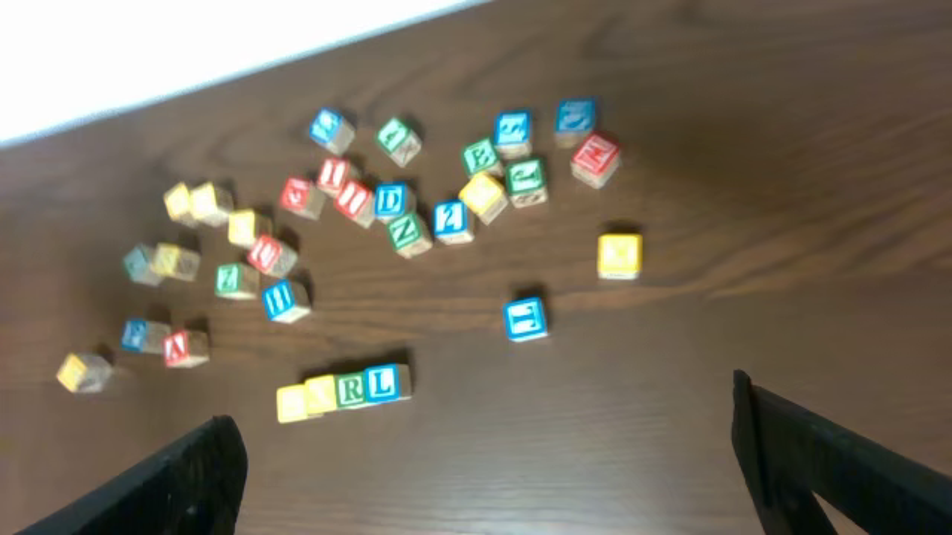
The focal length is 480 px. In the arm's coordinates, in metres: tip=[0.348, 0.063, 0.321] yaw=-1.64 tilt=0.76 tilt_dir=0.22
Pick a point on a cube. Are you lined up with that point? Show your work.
Cube: pixel (397, 140)
Where the gripper would land, going straight down: (577, 418)
Offset right in the picture ≈ -0.155 m
Offset up in the picture ≈ 0.258 m
Picture right, in the arm's axes = (cos(yaw), sin(yaw)) = (cos(-1.64), sin(-1.64)) = (-0.069, -0.998)
Picture up, in the arm's axes = (-sin(yaw), cos(yaw)) = (0.998, -0.069)
Move = offset right * picture right + offset up * picture up = -0.155 * (-0.069, -0.998) + 0.258 * (0.998, -0.069) = (0.268, 0.137) m
Goal = tip + move = (0.348, 0.063) + (0.268, 0.137) = (0.616, 0.200) m
Length of the move = sqrt(0.268^2 + 0.137^2) = 0.301 m
Lined up (within 0.02 m)? 0.301 >= 0.02, so no
